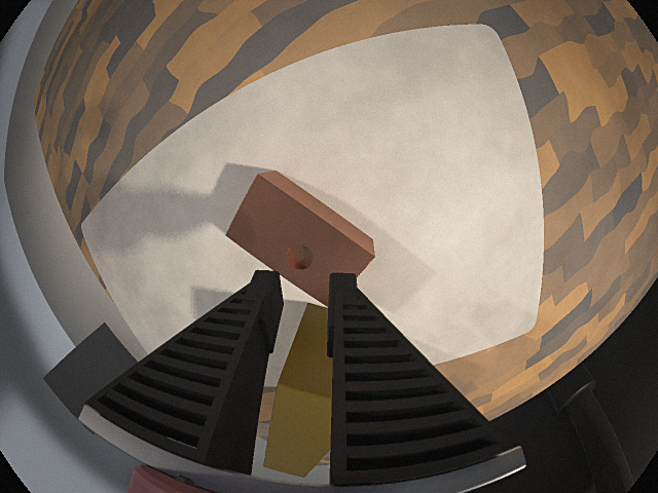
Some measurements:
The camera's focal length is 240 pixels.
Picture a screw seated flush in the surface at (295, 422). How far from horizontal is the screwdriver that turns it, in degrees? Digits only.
90
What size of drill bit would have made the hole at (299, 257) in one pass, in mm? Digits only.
17
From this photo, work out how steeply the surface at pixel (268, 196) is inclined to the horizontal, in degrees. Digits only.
0
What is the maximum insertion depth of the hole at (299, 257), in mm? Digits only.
6
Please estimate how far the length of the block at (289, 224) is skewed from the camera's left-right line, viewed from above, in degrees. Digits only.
35
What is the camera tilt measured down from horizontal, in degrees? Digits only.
68
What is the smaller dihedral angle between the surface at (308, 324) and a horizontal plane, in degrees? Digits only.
90
